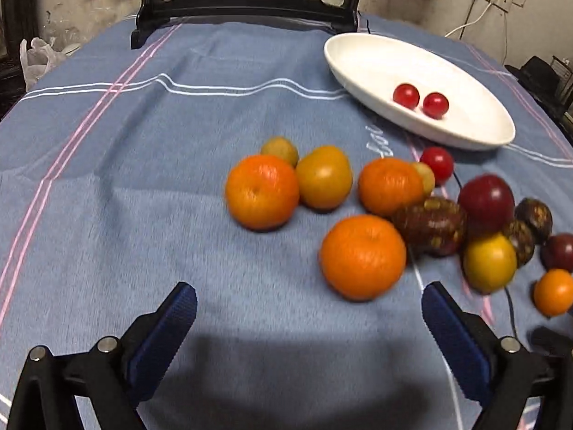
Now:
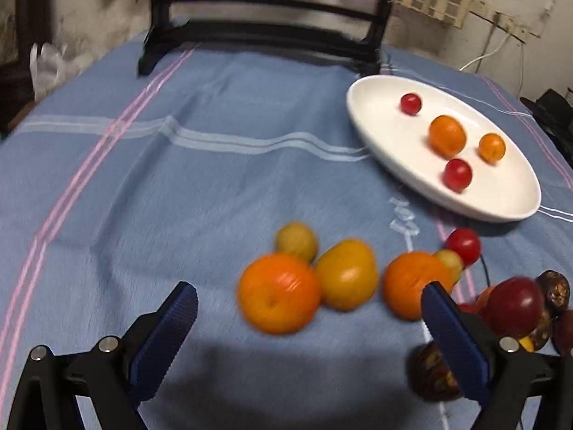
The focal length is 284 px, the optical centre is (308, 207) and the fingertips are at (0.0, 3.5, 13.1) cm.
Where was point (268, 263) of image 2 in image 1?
[251, 159]
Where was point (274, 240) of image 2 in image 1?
[259, 153]
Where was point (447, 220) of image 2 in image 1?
[420, 146]
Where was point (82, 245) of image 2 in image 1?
[86, 172]
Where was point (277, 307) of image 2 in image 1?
[259, 195]
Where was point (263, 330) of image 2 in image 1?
[248, 227]
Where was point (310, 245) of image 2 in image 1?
[290, 153]
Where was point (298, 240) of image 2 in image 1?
[279, 148]
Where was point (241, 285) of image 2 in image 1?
[228, 180]
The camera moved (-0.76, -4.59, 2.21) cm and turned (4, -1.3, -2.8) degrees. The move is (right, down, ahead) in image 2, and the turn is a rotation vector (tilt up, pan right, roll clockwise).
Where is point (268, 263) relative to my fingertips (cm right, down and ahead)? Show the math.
Same point in image 1: (251, 159)
Lens distortion: small
Corrected for the turn = (251, 159) rotated by (-4, 1.3, 2.8) degrees = (260, 177)
Parallax in y = 177 - 263 = -86 px
Pixels from centre = 177 - 207 = -30 px
Depth = (focal length · move down - pixels from centre · move ahead) / parallax = (284 · (-4.59) - (-30) · 2.21) / (-86) = (-1303.56 - (-66.3)) / (-86) = -1237.26 / (-86) = 14.4 cm
Right of the camera = (x - centre x) · depth / focal length = (268 - 308) · 14.4 / 284 = -2.0 cm
Down from the camera = (y - centre y) · depth / focal length = (263 - 207) · 14.4 / 284 = 2.8 cm
From the fingertips = (right, down, depth) - fingertips = (-2.0, 2.8, 14.4) - (0.0, 3.5, 13.1) = (-2.0, -0.7, 1.3) cm
If I closed now, would that point be between the fingertips? maybe
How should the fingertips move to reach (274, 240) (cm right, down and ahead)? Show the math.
Same point in image 1: (259, 153)
Lens distortion: small
Corrected for the turn = (259, 153) rotated by (-4, 1.3, 2.8) degrees = (268, 171)
Parallax in y = 171 - 240 = -69 px
Pixels from centre = 171 - 207 = -36 px
Depth = (focal length · move down - pixels from centre · move ahead) / parallax = (284 · (-4.59) - (-36) · 2.21) / (-69) = (-1303.56 - (-79.56)) / (-69) = -1224 / (-69) = 17.7 cm
Right of the camera = (x - centre x) · depth / focal length = (274 - 308) · 17.7 / 284 = -2.1 cm
Down from the camera = (y - centre y) · depth / focal length = (240 - 207) · 17.7 / 284 = 2.1 cm
From the fingertips = (right, down, depth) - fingertips = (-2.1, 2.1, 17.7) - (0.0, 3.5, 13.1) = (-2.1, -1.4, 4.6) cm
If I closed now, would that point be between the fingertips? no
